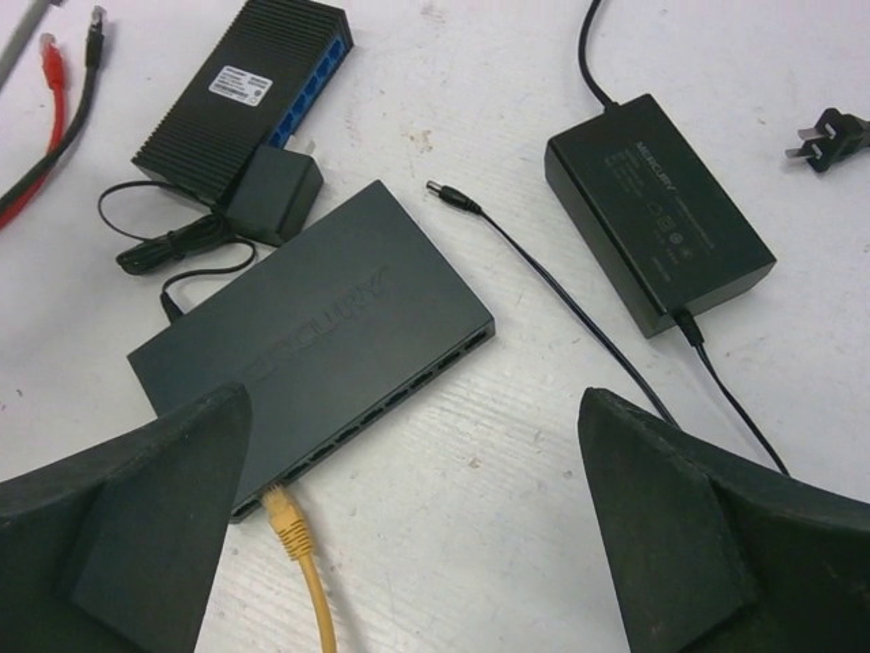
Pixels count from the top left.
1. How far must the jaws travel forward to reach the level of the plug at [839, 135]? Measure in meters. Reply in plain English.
0.171m.
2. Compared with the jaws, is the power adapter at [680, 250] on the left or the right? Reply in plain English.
Hmm, right.
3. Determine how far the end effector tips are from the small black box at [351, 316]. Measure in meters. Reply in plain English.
Looks like 0.142m.
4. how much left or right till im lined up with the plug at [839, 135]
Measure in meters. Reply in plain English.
For the plug at [839, 135]: 0.205m to the right.
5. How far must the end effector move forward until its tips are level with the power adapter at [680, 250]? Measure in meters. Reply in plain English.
Around 0.110m to go.
